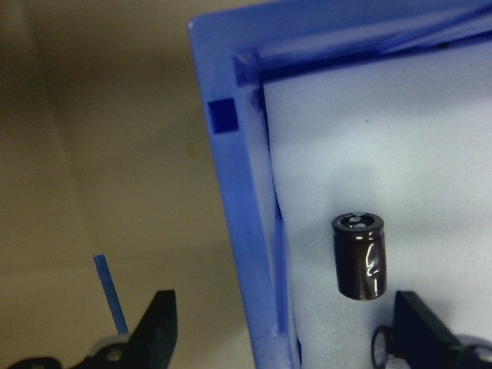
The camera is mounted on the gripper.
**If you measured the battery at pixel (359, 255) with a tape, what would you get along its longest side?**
Around 2.0 inches long.

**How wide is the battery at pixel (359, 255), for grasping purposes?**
1.1 inches wide.

